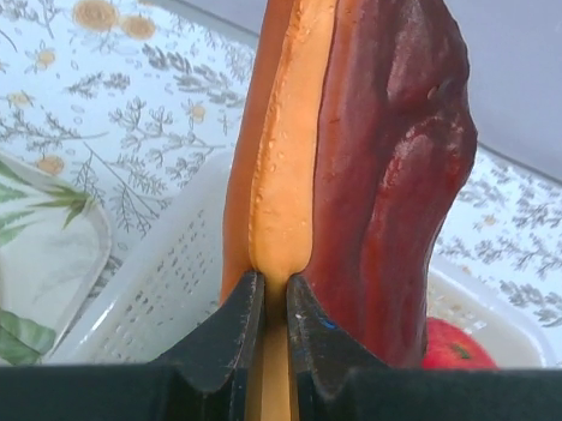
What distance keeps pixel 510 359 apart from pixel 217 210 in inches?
8.57

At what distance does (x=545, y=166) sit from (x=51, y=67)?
1.653 feet

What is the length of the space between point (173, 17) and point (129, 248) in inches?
9.49

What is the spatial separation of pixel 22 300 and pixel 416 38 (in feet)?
1.02

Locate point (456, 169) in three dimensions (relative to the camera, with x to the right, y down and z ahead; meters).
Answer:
(0.060, -0.014, 0.160)

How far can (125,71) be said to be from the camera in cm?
42.7

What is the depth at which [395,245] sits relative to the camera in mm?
152

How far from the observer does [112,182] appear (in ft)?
1.26

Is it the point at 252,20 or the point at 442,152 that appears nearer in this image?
the point at 442,152

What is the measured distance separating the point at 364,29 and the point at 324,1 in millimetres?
14

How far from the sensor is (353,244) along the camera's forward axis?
140 mm

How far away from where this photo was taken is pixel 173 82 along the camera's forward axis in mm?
435

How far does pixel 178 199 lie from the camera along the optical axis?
0.919ft

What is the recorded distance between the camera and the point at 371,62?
133 millimetres

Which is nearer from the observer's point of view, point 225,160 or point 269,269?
point 269,269

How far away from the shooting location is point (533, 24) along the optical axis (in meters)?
0.39

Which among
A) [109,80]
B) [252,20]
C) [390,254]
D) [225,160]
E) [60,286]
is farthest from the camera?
[252,20]

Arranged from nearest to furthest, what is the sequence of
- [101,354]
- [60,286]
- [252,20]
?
[101,354] < [60,286] < [252,20]

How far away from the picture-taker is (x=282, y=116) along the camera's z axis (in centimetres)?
12.5

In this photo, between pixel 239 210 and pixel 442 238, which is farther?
pixel 442 238

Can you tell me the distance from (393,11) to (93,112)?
1.087ft

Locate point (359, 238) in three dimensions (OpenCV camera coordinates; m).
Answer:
(0.024, 0.008, 0.142)

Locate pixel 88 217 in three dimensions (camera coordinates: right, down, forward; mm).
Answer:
(-148, 6, 360)
